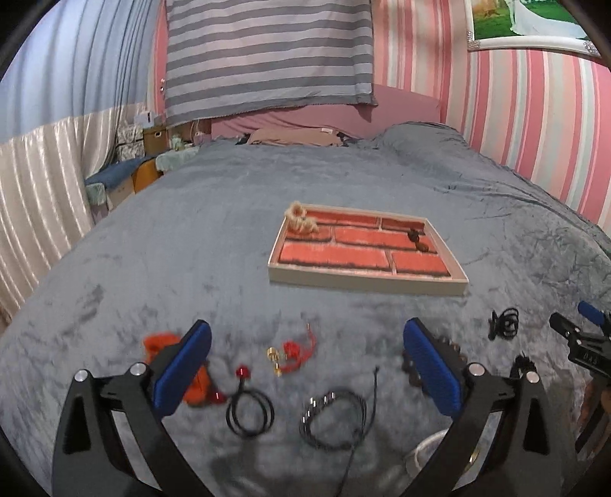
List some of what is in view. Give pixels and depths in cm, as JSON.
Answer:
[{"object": "grey blanket", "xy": [191, 237], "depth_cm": 46.0}]

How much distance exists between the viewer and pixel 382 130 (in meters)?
1.692

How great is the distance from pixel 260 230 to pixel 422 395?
0.422m

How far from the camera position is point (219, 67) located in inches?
53.31

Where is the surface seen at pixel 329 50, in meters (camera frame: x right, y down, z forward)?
(0.181, -1.551, 1.325)

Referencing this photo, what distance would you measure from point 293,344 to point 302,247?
0.221 metres

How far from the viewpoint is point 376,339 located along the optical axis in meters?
0.270

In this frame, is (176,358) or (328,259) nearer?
(176,358)

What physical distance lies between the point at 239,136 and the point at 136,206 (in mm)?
1282

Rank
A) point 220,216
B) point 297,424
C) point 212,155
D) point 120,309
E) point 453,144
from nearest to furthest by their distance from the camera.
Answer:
point 297,424 → point 120,309 → point 220,216 → point 212,155 → point 453,144

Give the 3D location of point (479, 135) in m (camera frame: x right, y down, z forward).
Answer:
(1.264, -0.838, 1.209)

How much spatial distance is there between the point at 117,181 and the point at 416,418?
193.0 centimetres

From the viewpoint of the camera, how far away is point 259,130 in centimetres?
161.8

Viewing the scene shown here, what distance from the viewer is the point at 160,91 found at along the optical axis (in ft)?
4.897

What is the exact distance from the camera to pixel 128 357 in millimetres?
214

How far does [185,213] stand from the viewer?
1.813ft

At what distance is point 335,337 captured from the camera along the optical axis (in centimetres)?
27.4

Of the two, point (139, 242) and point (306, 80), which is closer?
point (139, 242)
